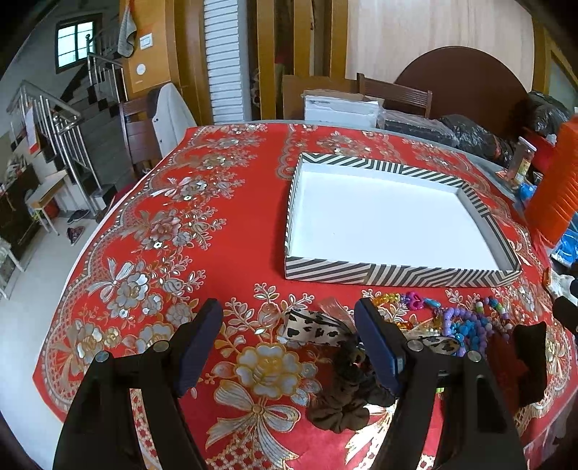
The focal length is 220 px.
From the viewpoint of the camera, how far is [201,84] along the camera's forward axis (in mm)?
877

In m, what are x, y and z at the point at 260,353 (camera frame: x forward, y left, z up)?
(0.170, 0.024, -0.093)

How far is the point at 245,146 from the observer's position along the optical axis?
0.466 m

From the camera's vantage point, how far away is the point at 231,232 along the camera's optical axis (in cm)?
27.1

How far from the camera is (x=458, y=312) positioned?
177 millimetres

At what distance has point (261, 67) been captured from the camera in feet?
2.733

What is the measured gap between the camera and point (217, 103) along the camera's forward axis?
99.0 centimetres

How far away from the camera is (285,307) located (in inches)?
7.93

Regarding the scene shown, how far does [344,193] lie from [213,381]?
0.976 ft

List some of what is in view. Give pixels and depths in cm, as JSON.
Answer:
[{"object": "brown scrunchie", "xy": [343, 401], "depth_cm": 12.2}]

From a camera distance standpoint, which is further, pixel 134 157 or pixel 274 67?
pixel 134 157

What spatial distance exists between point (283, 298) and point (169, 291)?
122mm

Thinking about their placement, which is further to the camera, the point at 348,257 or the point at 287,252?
the point at 348,257

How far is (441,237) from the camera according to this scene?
0.262m

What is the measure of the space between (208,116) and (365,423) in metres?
1.335

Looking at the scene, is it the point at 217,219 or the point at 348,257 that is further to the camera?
the point at 217,219

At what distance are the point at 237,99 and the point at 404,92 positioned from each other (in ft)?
2.742

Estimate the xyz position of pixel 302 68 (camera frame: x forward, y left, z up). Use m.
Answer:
(0.832, -0.065, 0.843)
